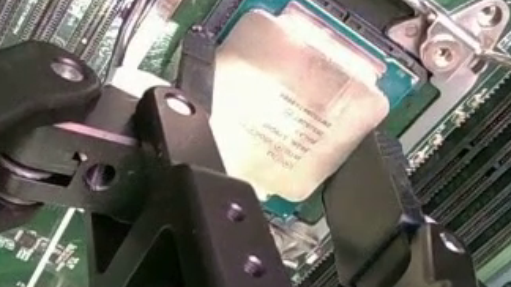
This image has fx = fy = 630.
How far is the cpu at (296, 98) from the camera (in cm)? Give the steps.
Physical size ≈ 4.5 cm
Edges: (222, 27), (352, 151)
Size in the image = √((352 − 222)² + (151 − 27)²) = 180 px
Depth = focal length × physical size ÷ size in the image = 630 × 4.5 ÷ 180 = 15.8 cm
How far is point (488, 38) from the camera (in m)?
0.15
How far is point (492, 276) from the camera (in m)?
0.19
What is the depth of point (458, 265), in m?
0.11
